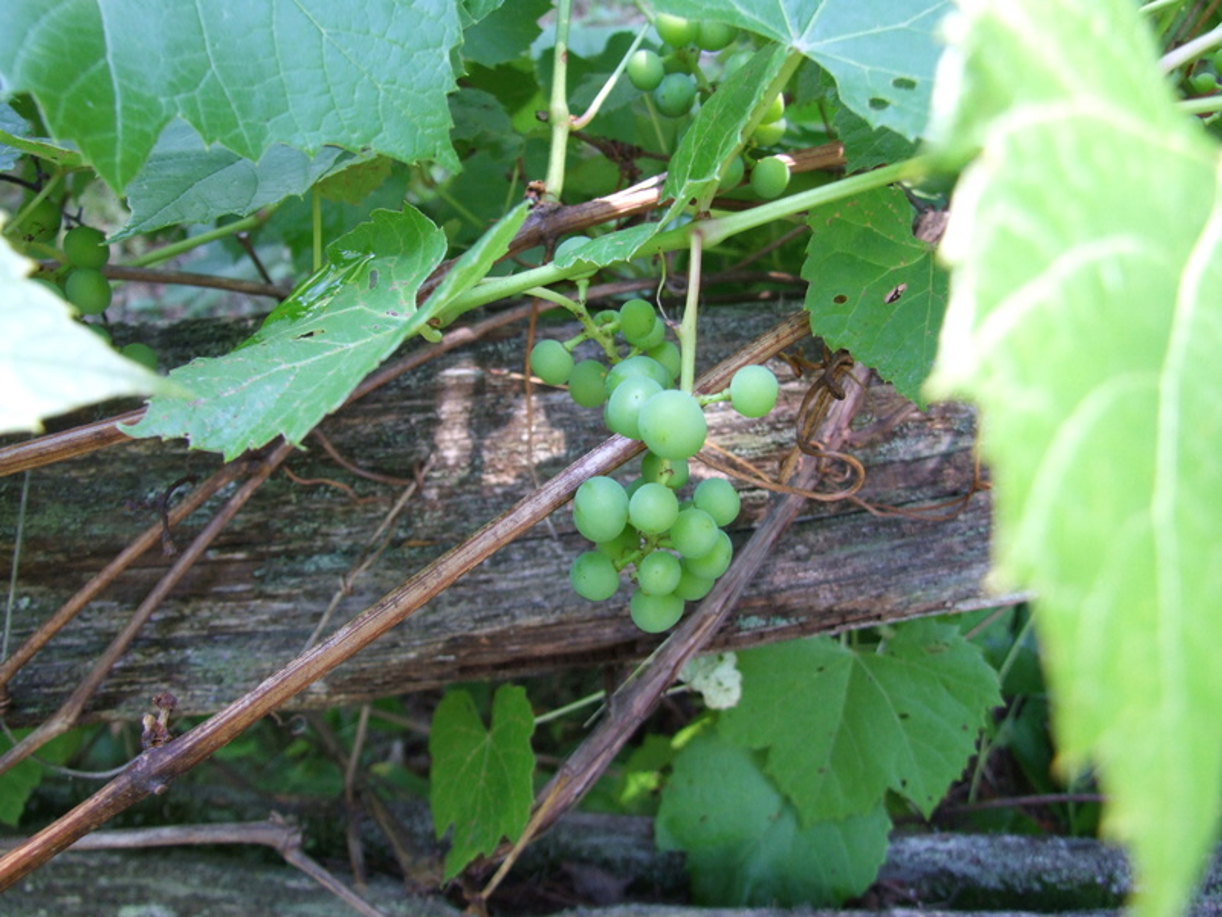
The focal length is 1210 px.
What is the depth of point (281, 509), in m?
0.387
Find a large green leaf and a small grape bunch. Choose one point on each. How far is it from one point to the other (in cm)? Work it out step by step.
Large green leaf: pixel (307, 343), depth ≈ 29.7 cm
Small grape bunch: pixel (649, 502), depth ≈ 28.4 cm
Offset across the image ≈ 9.2 cm
Depth offset = 29.7 - 28.4 = 1.3 cm
Total distance = √(offset across the image² + depth offset²) = √(9.2² + 1.3²) = 9.3 cm
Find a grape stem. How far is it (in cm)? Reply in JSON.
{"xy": [691, 314], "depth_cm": 29.3}
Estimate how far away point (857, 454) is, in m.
0.388
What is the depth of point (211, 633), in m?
0.377
